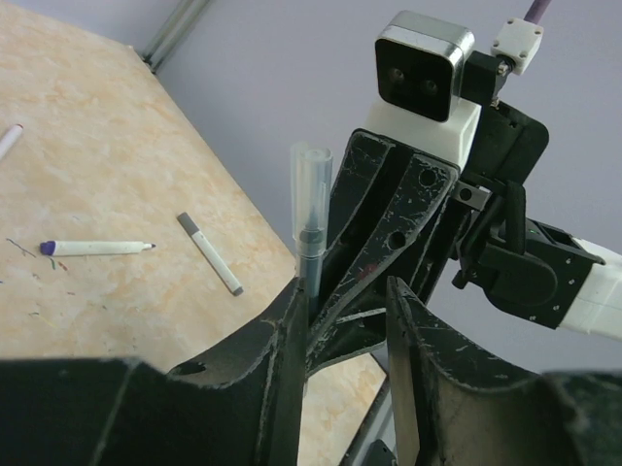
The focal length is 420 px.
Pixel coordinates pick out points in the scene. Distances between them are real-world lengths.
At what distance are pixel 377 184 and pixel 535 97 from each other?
49.9 cm

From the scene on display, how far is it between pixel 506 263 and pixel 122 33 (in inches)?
29.62

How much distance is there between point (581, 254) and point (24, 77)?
590mm

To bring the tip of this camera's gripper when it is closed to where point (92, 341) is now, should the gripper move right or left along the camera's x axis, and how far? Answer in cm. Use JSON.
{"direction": "left", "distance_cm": 18.6}

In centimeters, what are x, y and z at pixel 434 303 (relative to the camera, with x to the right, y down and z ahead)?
(20.6, 11.7, 68.0)

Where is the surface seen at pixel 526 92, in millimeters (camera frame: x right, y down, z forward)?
(312, -203, 579)

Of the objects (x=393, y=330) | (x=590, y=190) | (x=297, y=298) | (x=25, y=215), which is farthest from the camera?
(x=590, y=190)

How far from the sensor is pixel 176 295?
1.460 feet

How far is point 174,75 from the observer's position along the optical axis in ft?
2.711

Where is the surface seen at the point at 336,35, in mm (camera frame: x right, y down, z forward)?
(44, -325, 688)

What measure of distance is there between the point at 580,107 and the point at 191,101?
661mm

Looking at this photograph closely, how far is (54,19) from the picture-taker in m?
0.632

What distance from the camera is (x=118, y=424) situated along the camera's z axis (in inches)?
1.26

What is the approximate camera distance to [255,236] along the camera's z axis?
0.636 meters

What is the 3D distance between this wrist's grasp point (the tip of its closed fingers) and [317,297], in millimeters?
30

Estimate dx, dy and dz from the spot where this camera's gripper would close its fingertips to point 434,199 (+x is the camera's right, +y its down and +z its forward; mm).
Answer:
(44, -35, 41)

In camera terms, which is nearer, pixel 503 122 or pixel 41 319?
pixel 503 122

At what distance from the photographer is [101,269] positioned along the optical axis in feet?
1.314

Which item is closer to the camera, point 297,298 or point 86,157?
point 297,298

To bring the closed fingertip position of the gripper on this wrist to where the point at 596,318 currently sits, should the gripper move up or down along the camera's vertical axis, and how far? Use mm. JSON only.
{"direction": "down", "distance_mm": 41}

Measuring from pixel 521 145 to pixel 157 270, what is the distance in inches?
14.31

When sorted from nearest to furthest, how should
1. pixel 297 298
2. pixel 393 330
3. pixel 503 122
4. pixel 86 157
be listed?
pixel 393 330, pixel 297 298, pixel 503 122, pixel 86 157

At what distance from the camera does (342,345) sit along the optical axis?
203mm

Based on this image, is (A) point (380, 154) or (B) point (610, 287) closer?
(A) point (380, 154)

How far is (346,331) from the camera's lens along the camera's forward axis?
0.665 feet

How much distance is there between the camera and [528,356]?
2.065 ft

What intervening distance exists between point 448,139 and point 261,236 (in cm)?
46.5
